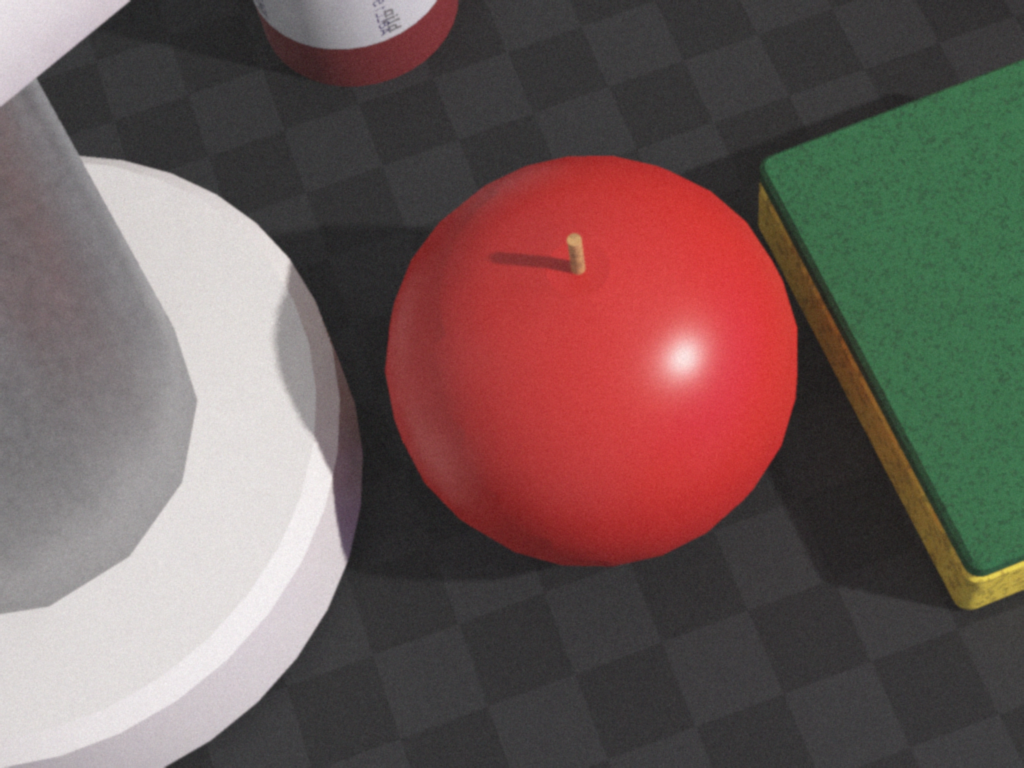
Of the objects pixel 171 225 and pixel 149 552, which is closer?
pixel 149 552

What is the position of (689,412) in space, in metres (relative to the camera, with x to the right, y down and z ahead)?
(0.031, 0.005, 0.343)

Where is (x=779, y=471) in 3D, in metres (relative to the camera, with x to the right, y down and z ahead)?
(0.056, 0.018, 0.404)

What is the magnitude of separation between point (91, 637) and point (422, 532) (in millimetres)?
75

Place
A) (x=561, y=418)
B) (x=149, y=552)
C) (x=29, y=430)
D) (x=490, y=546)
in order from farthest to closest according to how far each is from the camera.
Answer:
(x=490, y=546), (x=149, y=552), (x=561, y=418), (x=29, y=430)

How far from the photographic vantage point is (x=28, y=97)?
0.967ft

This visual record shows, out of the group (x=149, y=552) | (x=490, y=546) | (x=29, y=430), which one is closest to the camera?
(x=29, y=430)

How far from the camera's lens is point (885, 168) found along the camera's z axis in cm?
40.3

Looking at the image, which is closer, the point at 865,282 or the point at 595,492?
the point at 595,492

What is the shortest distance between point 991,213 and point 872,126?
32 mm

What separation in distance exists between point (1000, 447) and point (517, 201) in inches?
4.14

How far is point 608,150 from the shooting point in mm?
442

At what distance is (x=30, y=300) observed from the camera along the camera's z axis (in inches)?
11.88

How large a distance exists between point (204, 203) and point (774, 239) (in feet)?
0.400

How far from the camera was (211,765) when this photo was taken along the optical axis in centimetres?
38.8

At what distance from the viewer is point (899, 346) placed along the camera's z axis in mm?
385

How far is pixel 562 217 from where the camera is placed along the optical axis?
0.352m

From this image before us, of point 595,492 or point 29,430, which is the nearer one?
point 29,430

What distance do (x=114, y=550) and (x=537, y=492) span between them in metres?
0.083

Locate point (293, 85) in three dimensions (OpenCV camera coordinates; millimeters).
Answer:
(-52, -71, 459)

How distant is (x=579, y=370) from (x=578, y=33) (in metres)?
0.143

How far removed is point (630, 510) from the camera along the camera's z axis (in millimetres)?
350

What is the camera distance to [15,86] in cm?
25.3
